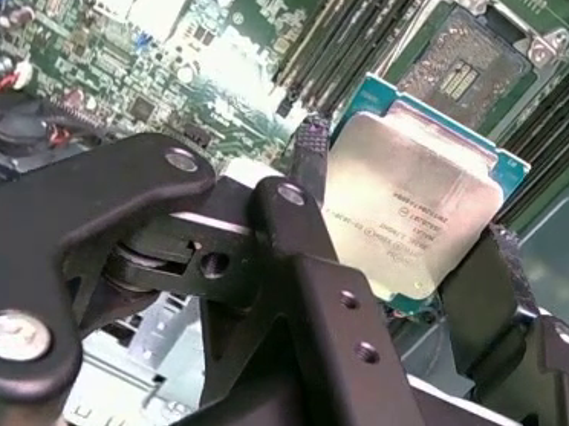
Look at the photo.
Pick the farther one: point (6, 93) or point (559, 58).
point (6, 93)
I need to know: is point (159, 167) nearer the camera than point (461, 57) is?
yes
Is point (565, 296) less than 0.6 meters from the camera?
yes
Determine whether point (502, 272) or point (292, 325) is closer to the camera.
point (292, 325)
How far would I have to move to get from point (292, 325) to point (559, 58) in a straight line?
0.277 meters
